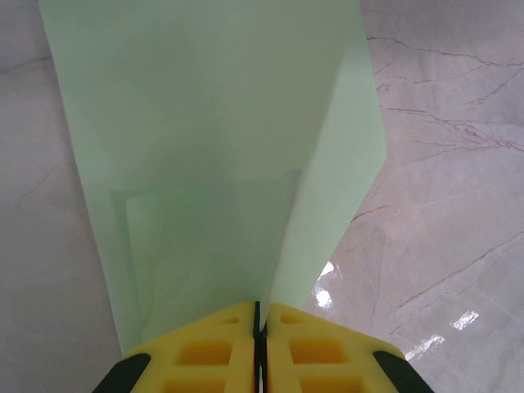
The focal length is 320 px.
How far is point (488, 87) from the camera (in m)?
0.130
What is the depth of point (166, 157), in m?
0.086
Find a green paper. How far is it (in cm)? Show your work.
Location: (226, 115)
Edges: (80, 175), (378, 107)
Span in the image = √((378 - 80)² + (175 - 107)²) = 306 px
Physical span ≈ 9.4 cm
Depth = focal length · physical span / span in the image = 320 · 9.4 / 306 = 9.8 cm
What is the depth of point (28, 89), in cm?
7.3
